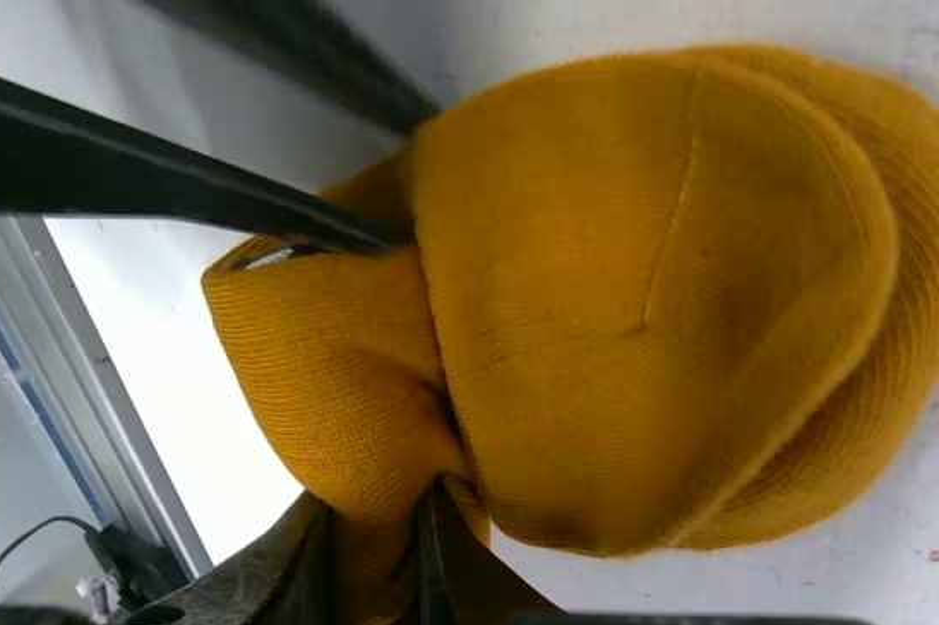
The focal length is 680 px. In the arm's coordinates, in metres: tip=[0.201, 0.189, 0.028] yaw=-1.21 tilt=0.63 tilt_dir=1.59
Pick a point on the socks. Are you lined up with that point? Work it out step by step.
Socks: pixel (646, 293)
Spot straight below the gripper: (428, 443)
Gap right in the picture ≈ 0.043 m
Gap up in the picture ≈ 0.058 m
Picture right, in the arm's axes = (cos(yaw), sin(yaw)) = (cos(-1.21), sin(-1.21)) = (0.353, -0.936)
Picture up, in the arm's axes = (-sin(yaw), cos(yaw)) = (0.936, 0.353)
Move = gap right · picture right + gap up · picture up = 0.043 · (0.353, -0.936) + 0.058 · (0.936, 0.353) = (0.069, -0.020) m
Target = tip + move = (0.201, 0.189) + (0.069, -0.020) = (0.270, 0.169) m
Distance to move = √(0.069² + (-0.020)²) = 0.072 m
Lined up (within 0.02 m)? 0.072 ≥ 0.02, so no
